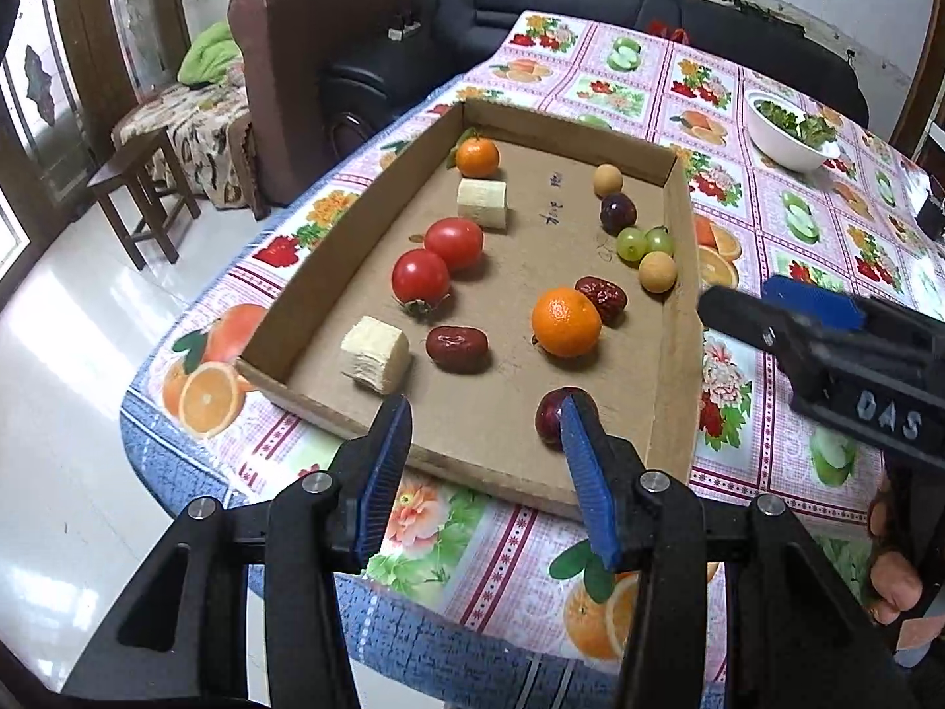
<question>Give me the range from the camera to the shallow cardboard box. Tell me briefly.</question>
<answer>18.8 centimeters.</answer>
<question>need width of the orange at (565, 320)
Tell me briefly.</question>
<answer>About 3.3 centimeters across.</answer>
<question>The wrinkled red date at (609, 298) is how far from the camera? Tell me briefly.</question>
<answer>Close to 22.1 centimeters.</answer>
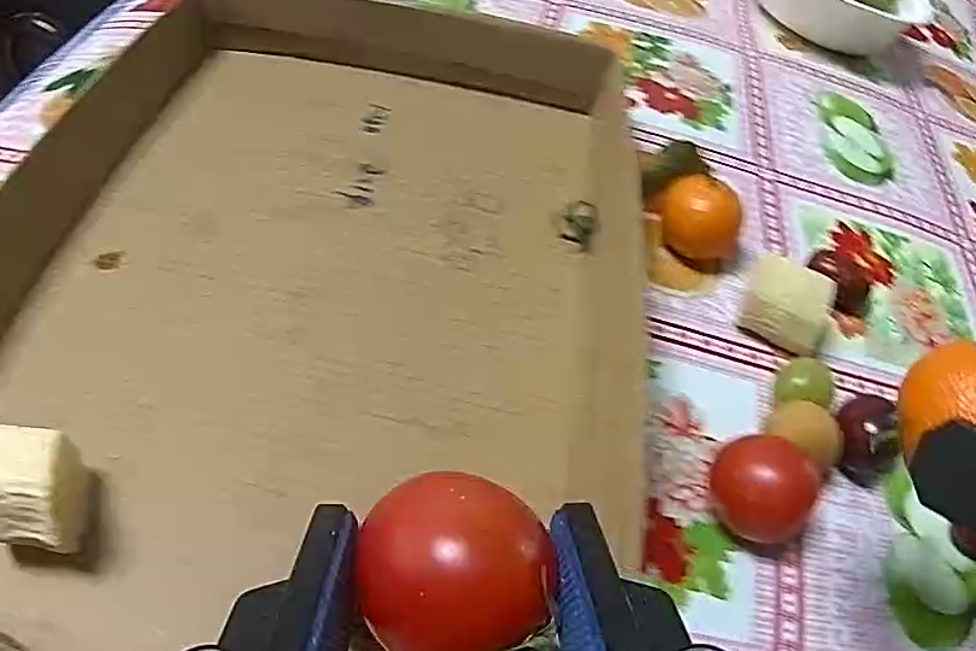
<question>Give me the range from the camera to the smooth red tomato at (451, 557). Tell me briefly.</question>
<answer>10.5 centimeters.</answer>
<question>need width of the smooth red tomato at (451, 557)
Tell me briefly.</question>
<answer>About 3.1 centimeters across.</answer>
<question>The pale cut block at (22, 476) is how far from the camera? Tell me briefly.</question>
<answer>Close to 16.0 centimeters.</answer>
